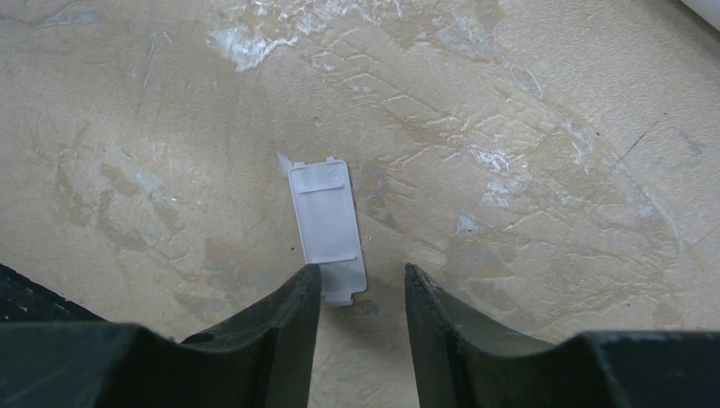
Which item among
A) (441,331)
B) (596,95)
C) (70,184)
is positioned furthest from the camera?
(70,184)

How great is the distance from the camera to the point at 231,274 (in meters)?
0.16

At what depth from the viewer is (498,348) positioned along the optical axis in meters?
0.07

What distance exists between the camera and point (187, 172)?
0.15 meters

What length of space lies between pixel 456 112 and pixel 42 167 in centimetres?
17.7

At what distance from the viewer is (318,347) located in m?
0.17

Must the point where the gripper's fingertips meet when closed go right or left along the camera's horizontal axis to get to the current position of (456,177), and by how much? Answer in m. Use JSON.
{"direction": "right", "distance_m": 0.037}

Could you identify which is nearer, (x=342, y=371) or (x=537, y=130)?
(x=537, y=130)

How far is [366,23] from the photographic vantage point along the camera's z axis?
13.5cm

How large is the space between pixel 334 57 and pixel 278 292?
0.09 metres

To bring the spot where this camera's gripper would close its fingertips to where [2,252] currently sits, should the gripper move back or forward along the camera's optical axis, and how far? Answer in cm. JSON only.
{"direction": "forward", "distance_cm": 2.2}

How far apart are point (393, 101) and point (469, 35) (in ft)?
0.12

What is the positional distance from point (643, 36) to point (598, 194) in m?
0.06

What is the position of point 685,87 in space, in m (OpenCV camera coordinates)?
(0.113, -0.043, 0.129)

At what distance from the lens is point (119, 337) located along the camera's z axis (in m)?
0.03

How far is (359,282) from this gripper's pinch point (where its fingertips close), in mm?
8

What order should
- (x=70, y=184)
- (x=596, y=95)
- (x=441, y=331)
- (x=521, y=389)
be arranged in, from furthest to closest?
(x=70, y=184)
(x=596, y=95)
(x=441, y=331)
(x=521, y=389)

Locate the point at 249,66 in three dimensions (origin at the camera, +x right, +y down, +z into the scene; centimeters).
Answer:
(-4.5, -5.5, 14.2)

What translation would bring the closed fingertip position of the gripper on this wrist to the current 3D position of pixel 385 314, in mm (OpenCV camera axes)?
(10, 19, 11)

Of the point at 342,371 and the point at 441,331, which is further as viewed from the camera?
the point at 342,371

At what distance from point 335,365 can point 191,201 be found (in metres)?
0.10

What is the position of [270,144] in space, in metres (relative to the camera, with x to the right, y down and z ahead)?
(-0.039, -0.026, 0.147)

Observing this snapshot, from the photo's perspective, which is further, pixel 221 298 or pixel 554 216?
pixel 221 298

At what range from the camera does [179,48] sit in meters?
0.14

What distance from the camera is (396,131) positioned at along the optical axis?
14.2 cm

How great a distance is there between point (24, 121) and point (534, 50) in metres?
0.21

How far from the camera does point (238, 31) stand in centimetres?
13.9
